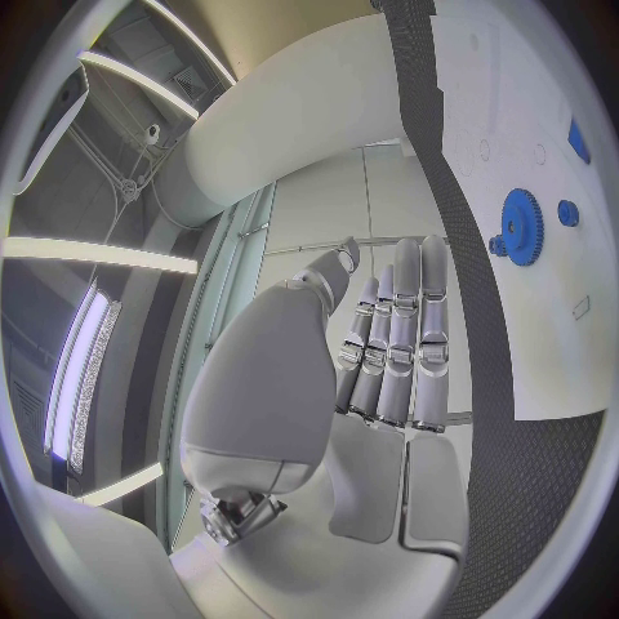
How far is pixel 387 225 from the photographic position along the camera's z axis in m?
1.216

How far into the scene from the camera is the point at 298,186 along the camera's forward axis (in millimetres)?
1725

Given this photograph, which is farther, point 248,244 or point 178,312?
point 248,244

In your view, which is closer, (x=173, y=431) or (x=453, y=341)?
(x=453, y=341)

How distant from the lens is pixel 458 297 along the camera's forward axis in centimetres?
90.3

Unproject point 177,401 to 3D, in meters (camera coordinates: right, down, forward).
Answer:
(-1.321, 0.705, 1.347)

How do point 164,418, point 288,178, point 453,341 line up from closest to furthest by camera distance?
point 453,341 → point 164,418 → point 288,178

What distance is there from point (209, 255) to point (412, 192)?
2075mm

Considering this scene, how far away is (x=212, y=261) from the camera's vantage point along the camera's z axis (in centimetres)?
179.9

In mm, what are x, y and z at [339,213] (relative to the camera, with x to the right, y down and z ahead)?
(239, -678, 1412)

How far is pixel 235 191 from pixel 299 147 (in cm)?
78.6

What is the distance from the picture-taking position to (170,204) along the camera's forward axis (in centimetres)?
152.3

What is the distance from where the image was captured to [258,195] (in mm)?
2161

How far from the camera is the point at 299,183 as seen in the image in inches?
68.03

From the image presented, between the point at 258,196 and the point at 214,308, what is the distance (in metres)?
1.338

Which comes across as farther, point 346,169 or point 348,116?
point 346,169

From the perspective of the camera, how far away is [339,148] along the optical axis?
3.688ft

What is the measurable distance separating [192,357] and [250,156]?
1624 mm

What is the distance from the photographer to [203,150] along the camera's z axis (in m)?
1.121

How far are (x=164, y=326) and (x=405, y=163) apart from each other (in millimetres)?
2734

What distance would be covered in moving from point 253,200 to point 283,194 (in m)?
0.665

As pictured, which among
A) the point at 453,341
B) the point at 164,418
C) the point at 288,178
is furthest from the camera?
the point at 288,178

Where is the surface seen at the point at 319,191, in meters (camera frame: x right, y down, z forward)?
(0.071, -0.948, 1.578)
